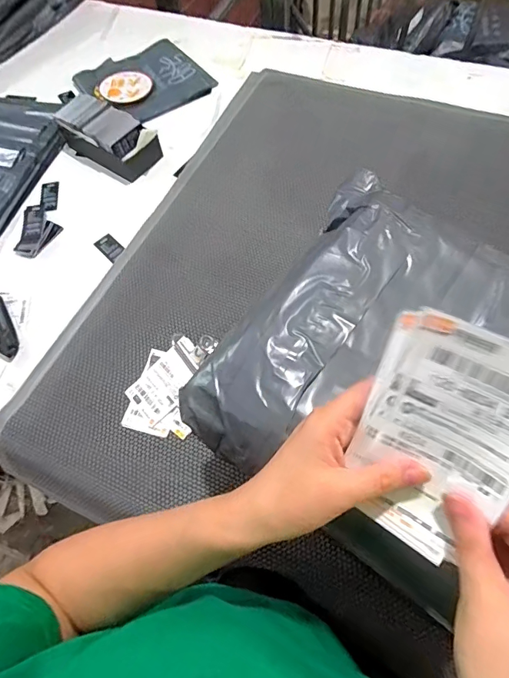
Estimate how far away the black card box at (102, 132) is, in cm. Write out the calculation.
Edges: (58, 111), (157, 163)
Actual span: about 24.8 cm
Span in the image = sqrt((157 - 58)^2 + (163 - 111)^2) = 112 px
Focal length: about 430 px
Depth = focal length * actual span / span in the image = 430 * 24.8 / 112 = 95.2 cm
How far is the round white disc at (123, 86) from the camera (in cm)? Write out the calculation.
Edges: (95, 88), (152, 88)
Actual span: about 14.4 cm
Span in the image = 152 - 95 = 57 px
Depth = focal length * actual span / span in the image = 430 * 14.4 / 57 = 108.6 cm
